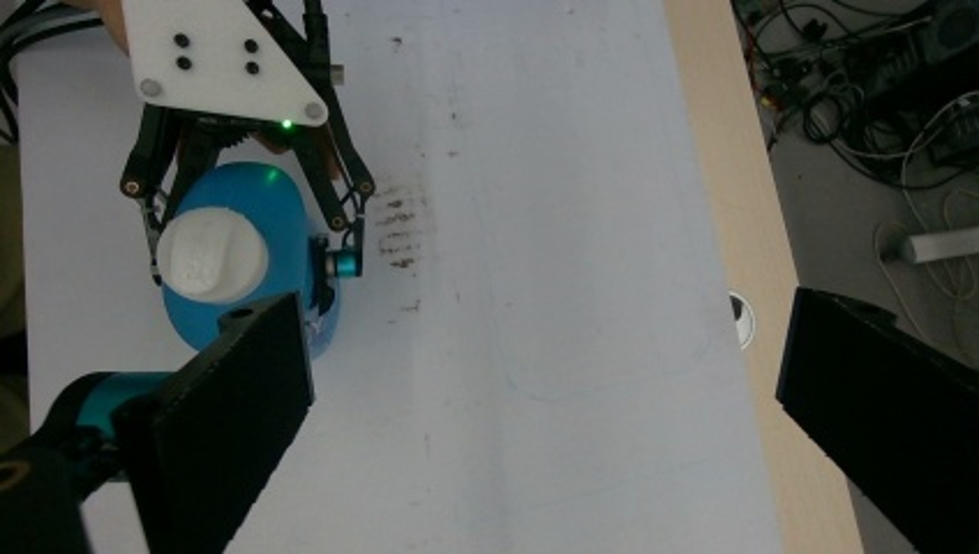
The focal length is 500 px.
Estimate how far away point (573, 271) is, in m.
0.398
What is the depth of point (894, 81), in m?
1.288
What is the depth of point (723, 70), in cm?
48.2
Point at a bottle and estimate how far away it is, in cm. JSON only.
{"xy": [248, 195], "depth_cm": 20.5}
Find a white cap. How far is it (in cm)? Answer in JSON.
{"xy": [211, 257], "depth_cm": 16.0}
